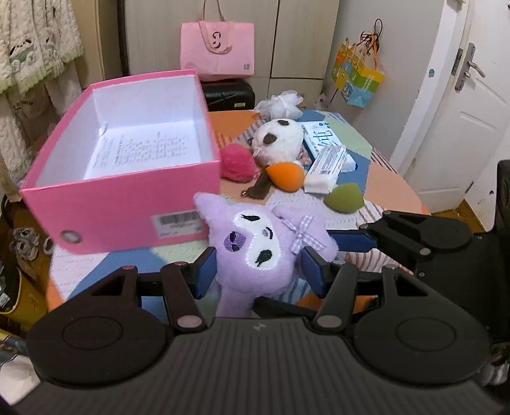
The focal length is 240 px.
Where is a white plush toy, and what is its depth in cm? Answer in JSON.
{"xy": [277, 141], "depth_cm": 32.8}
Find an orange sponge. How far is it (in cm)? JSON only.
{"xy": [287, 176], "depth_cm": 32.0}
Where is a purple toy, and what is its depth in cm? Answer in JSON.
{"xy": [257, 244], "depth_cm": 15.4}
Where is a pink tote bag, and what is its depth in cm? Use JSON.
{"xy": [218, 49], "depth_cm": 84.5}
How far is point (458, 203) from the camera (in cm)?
126.3
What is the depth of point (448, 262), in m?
0.107
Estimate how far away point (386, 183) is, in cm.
38.1
